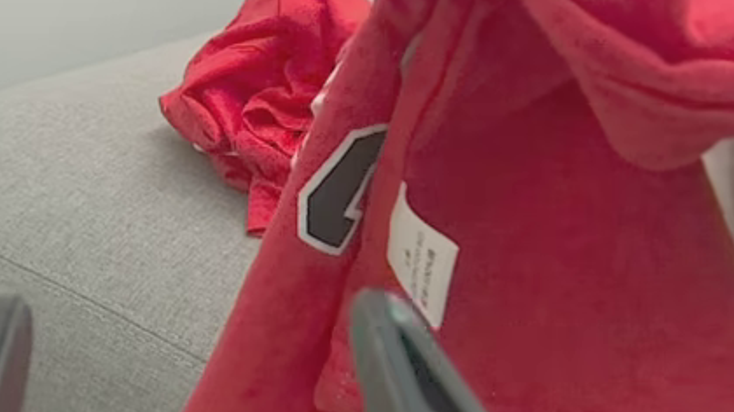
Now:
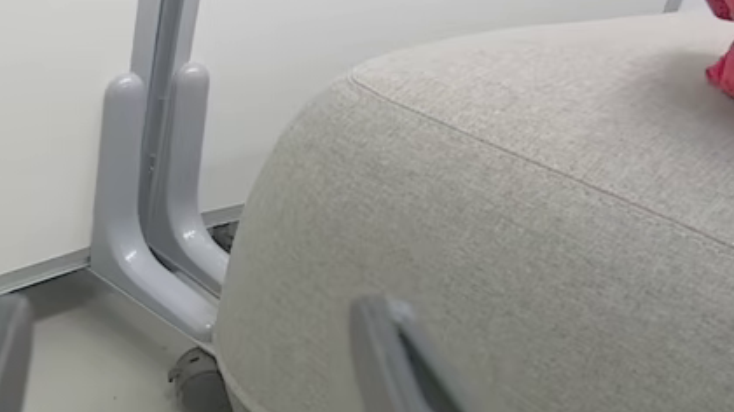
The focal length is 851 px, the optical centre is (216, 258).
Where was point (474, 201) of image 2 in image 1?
out of view
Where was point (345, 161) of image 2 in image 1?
out of view
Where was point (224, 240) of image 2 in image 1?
out of view
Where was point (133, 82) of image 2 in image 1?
out of view
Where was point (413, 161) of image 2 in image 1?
out of view
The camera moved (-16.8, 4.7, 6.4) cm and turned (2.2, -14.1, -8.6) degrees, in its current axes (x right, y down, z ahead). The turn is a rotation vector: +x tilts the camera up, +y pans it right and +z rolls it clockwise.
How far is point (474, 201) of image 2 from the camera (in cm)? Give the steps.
In image 1: out of view, so can't triangulate
Estimated depth ≈ 41.9 cm
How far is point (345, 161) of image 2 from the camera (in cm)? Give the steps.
In image 1: out of view, so can't triangulate
Estimated depth ≈ 47.7 cm
